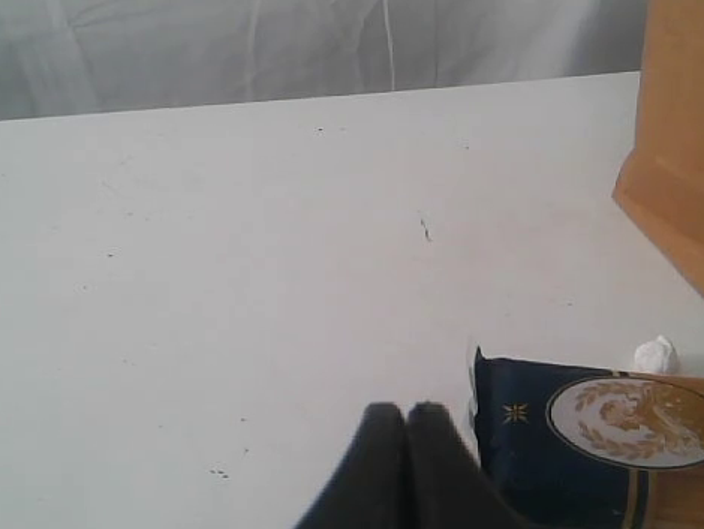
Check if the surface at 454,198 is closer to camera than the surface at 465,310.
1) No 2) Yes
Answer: 1) No
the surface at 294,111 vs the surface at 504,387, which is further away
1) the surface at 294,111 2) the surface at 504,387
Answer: 1) the surface at 294,111
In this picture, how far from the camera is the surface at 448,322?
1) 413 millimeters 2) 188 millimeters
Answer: 1) 413 millimeters
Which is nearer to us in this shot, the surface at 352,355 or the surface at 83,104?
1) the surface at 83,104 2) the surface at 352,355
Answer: 2) the surface at 352,355
